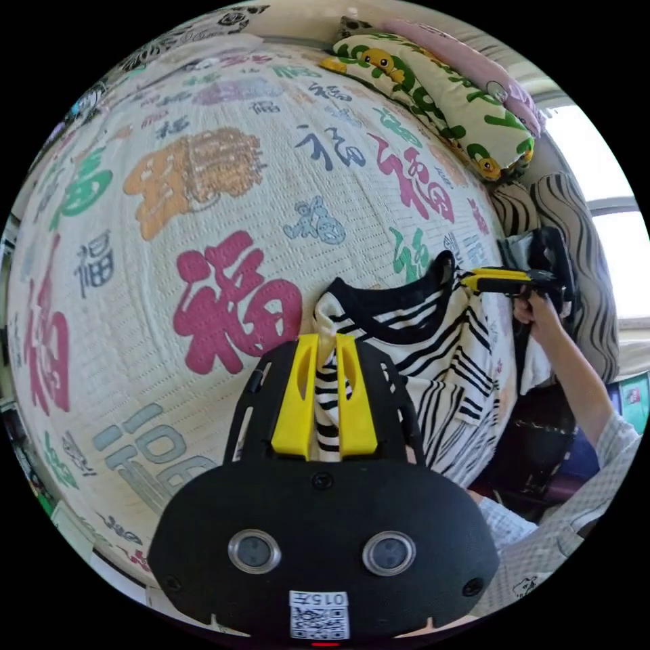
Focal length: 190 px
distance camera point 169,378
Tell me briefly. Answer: From the lens, point 169,378 is about 13.8 cm away.
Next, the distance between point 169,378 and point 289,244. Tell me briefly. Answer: Between point 169,378 and point 289,244, the distance is 18.1 cm.
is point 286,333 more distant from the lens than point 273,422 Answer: yep
